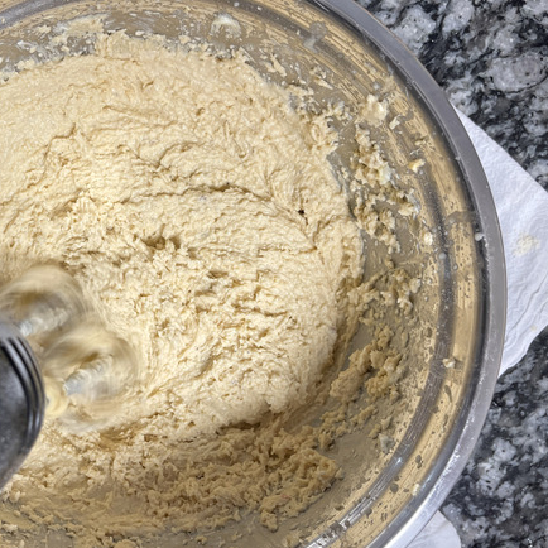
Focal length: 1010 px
Could you estimate how far the pale yellow dough located at x=155, y=269 is from the camera in centimetres? Round it. Say it as you would aloud. Answer: thirty-eight centimetres
